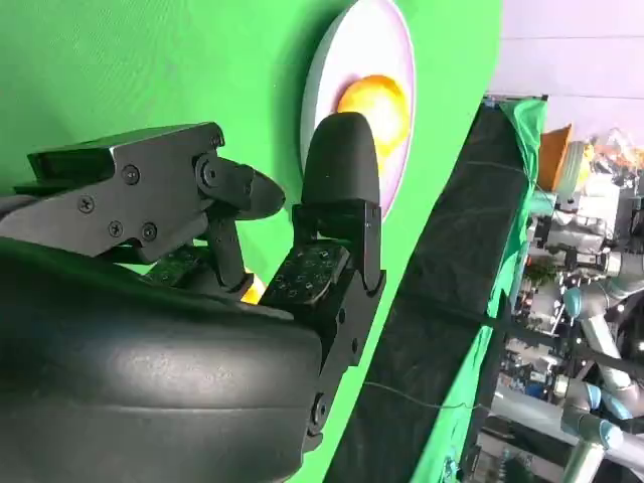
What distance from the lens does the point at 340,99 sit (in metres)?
0.314

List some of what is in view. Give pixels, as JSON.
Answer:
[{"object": "ring-shaped bread", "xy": [249, 292]}, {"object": "plate", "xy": [327, 82]}]

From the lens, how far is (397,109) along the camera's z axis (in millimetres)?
325

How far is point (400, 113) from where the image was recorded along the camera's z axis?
329mm
